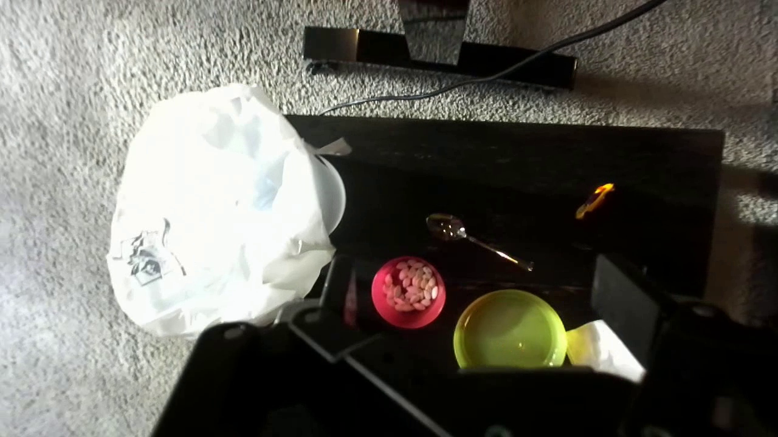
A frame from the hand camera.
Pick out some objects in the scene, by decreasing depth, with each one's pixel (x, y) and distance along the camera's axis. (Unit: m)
black monitor stand: [432, 40], 0.799 m
green bowl: [504, 328], 0.772 m
red bowl: [414, 320], 0.764 m
metal spoon: [445, 227], 0.756 m
white plastic bag: [223, 213], 0.493 m

